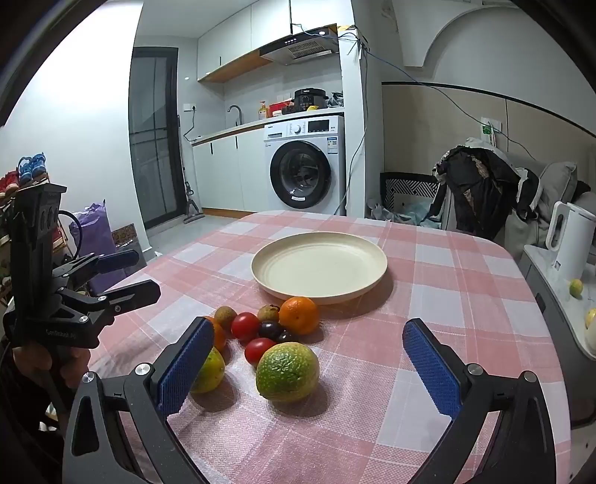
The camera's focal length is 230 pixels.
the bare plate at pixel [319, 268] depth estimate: 14 in.
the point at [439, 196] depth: 66 in.
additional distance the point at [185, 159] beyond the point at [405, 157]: 14 in.
